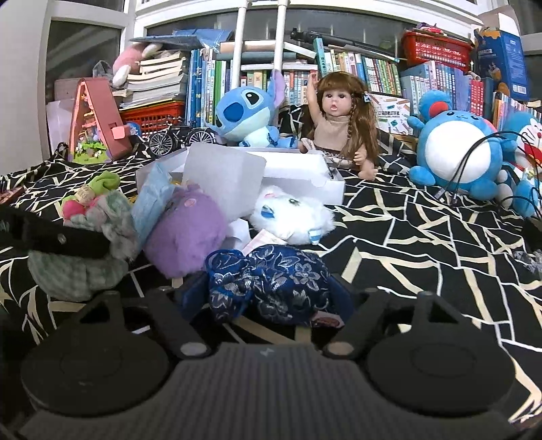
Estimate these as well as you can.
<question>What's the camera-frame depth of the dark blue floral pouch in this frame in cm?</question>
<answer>roughly 14.1cm</answer>
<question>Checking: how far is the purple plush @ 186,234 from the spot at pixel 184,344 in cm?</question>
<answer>roughly 11.7cm</answer>
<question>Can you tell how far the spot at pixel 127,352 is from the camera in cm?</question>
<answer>roughly 5.3cm</answer>
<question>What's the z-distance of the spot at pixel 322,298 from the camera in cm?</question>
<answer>roughly 13.8cm</answer>
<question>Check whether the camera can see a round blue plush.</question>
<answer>yep</answer>
